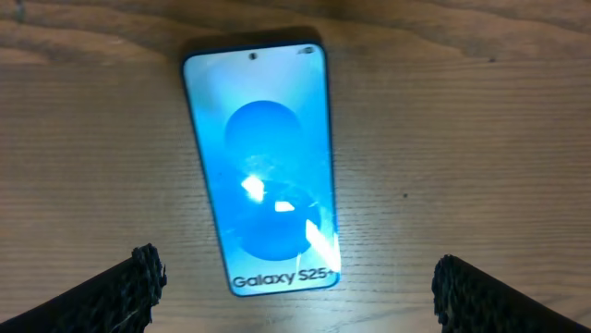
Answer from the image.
Query: How much does the wrist need to advance for the fingertips to be even with the phone near <257, 87>?
Result: Approximately 0.087 m
Query: Along the hand's up/down axis, how far is the phone near <257, 87> from the gripper's pointing line?
Result: 0.041 m up
Query: How far laterally do the gripper fingers have to travel to be aligned with the phone near <257, 87>?
Result: 0.020 m left
